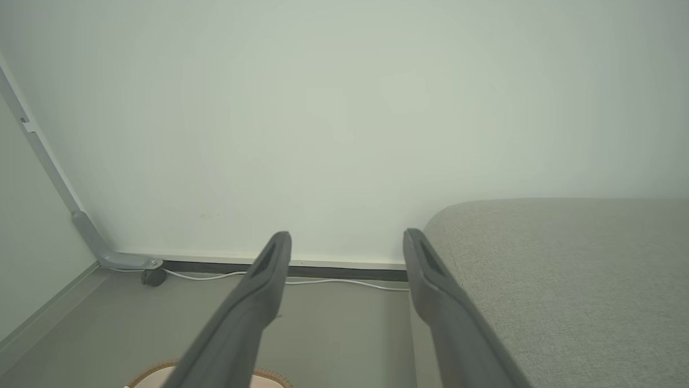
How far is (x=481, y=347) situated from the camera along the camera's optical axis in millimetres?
60

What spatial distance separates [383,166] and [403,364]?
443mm

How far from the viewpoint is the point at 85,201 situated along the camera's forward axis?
0.798 meters

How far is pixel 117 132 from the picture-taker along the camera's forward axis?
0.681 metres

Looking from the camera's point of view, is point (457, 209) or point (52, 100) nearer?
point (457, 209)

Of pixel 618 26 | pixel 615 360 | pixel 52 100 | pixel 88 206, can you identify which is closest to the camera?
pixel 615 360

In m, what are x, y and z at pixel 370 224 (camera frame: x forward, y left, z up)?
(0.738, -0.068, -0.081)

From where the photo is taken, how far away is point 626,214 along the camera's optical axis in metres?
0.390

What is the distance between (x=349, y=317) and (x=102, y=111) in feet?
2.572

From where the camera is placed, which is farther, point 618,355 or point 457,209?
point 457,209

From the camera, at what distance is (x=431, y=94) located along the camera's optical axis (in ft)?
1.861

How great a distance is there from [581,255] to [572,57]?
0.386m

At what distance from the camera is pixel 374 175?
26.22 inches

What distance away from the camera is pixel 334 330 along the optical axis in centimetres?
66.9

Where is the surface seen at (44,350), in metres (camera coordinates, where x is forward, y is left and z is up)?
(0.642, 0.771, -0.400)

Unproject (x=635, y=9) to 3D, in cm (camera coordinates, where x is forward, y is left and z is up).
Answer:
(45.5, -48.7, 31.0)

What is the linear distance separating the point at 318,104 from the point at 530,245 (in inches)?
18.14

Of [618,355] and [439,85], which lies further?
[439,85]

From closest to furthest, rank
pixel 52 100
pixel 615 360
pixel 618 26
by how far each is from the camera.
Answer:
1. pixel 615 360
2. pixel 618 26
3. pixel 52 100

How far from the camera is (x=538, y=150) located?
595 millimetres

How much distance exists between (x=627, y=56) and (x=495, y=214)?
38.6cm

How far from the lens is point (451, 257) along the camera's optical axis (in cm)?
39.8

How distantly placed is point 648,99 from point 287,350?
0.905 m
